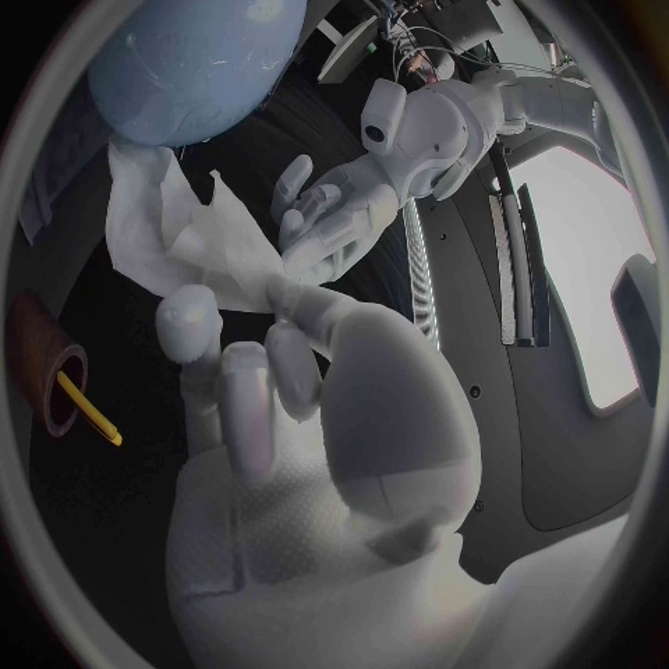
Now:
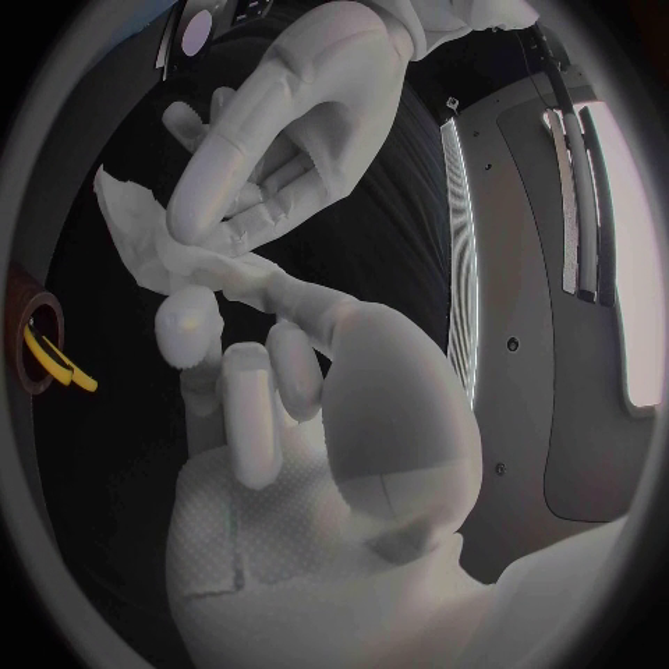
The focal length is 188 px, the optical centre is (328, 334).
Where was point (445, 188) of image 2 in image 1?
[406, 260]
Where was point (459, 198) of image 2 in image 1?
[418, 268]
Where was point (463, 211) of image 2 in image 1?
[422, 279]
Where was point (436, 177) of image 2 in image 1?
[398, 251]
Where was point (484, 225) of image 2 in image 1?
[441, 289]
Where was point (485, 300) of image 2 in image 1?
[446, 357]
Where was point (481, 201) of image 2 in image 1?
[438, 268]
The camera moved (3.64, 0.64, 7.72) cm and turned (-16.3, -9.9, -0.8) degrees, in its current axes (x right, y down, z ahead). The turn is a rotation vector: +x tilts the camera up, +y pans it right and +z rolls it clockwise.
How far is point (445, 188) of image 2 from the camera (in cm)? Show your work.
Same point in image 1: (406, 260)
Lens distortion: too large to triangulate
Depth by eye ≈ 145.5 cm
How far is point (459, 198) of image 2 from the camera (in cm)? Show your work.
Same point in image 1: (418, 268)
Lens distortion: too large to triangulate
Depth by eye ≈ 137.3 cm
